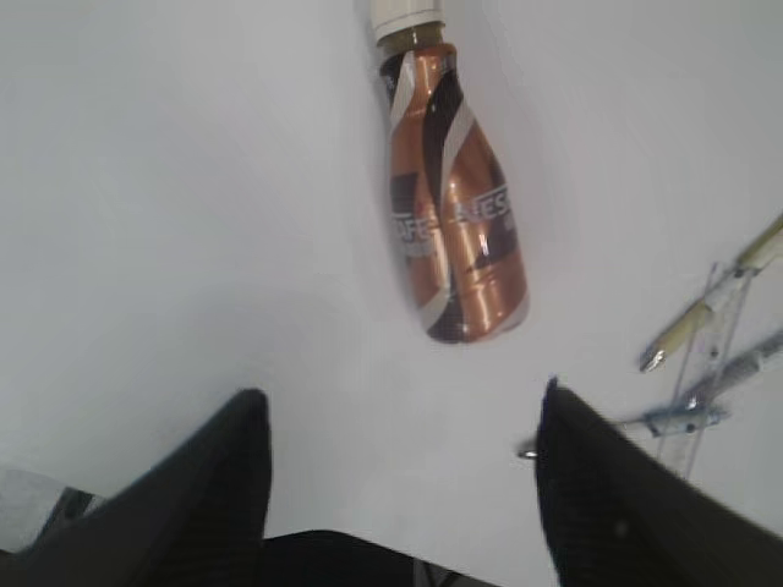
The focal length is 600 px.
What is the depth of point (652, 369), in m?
0.379
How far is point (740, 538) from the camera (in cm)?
7.0
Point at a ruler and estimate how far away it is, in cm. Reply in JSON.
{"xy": [716, 380], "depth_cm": 39.0}
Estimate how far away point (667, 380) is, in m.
0.386
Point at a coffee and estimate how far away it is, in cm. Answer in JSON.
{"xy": [452, 225], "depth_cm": 27.3}
